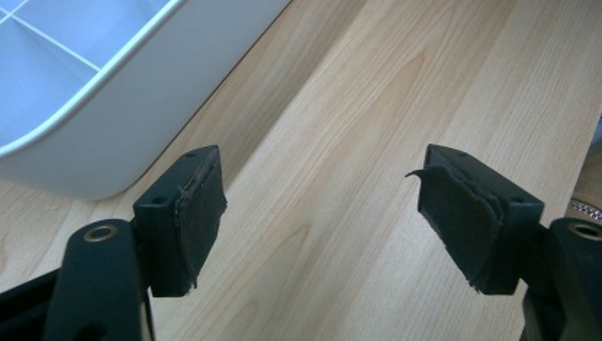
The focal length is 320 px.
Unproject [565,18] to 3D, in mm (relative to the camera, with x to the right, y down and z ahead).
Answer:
(197, -114, 234)

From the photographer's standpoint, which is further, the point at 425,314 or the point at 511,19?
the point at 511,19

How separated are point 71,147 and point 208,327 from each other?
0.105 metres

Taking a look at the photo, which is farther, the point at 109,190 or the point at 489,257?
the point at 109,190

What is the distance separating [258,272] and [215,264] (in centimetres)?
2.4

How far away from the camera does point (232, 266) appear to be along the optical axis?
16.9 cm

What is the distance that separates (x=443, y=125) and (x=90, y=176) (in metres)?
0.199

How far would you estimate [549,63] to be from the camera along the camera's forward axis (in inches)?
8.71

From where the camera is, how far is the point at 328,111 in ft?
0.658

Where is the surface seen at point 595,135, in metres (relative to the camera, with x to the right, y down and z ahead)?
(0.203, -0.024, 0.216)

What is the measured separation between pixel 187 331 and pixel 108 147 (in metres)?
0.098

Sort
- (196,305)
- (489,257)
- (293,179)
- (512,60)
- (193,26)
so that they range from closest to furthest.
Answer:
(489,257)
(193,26)
(196,305)
(293,179)
(512,60)

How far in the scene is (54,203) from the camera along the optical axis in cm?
17.5

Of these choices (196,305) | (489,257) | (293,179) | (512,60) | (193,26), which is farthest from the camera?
(512,60)

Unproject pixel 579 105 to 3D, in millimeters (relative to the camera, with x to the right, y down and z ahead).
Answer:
(188, -44, 211)

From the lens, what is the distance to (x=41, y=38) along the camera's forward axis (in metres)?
0.145

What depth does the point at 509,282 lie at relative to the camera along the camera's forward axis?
7.3 cm

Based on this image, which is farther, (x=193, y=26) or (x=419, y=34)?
(x=419, y=34)

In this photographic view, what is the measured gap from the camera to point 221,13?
153 millimetres

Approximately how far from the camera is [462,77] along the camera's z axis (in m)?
0.214

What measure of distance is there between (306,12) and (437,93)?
0.108m

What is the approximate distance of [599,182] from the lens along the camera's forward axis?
199mm

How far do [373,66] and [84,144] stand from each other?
6.79 inches
